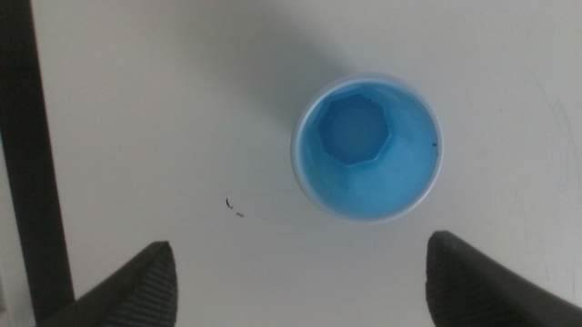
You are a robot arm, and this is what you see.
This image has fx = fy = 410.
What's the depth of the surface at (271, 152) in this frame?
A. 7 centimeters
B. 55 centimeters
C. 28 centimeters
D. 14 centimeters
C. 28 centimeters
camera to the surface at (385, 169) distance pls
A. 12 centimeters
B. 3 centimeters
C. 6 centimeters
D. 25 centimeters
D. 25 centimeters
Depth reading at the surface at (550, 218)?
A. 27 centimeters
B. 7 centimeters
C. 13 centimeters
A. 27 centimeters
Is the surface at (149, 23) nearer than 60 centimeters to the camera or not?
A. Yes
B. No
A. Yes
